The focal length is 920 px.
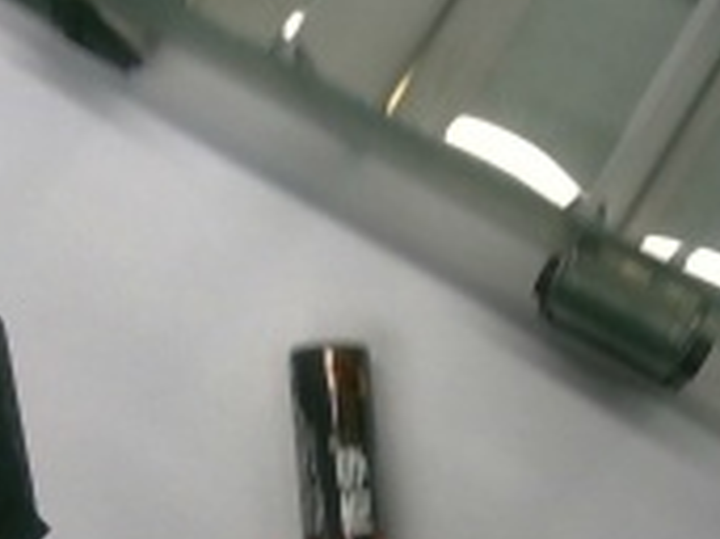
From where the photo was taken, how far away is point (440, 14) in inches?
6.77

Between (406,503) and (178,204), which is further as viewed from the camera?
(178,204)

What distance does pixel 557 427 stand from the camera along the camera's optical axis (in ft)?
0.50

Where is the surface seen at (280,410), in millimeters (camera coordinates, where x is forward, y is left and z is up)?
(166, 14, -26)

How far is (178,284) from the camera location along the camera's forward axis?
0.18 m

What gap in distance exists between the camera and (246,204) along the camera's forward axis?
0.18m

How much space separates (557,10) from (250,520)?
0.352 feet

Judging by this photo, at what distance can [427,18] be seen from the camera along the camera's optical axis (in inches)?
6.61

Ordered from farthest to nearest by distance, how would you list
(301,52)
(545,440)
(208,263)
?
(208,263) → (545,440) → (301,52)

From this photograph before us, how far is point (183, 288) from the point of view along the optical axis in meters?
0.17

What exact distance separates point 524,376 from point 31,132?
109mm

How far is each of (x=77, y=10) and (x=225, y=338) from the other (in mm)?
62

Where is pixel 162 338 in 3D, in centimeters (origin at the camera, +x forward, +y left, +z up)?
(17.4, 3.7, -1.3)

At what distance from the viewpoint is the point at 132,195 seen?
182mm

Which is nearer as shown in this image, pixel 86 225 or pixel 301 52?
pixel 301 52

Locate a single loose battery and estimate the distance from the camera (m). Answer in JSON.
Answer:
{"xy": [338, 490], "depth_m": 0.148}

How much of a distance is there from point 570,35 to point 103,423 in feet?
0.37

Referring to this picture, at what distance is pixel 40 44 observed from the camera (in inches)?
7.62
